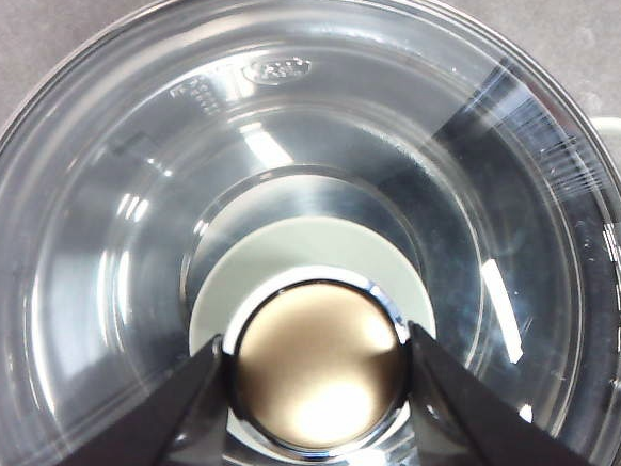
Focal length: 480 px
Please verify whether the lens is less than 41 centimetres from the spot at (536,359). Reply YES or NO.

YES.

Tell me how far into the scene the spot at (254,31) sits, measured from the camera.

About 17.7 centimetres.

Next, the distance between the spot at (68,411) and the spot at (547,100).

About 21.6 centimetres.

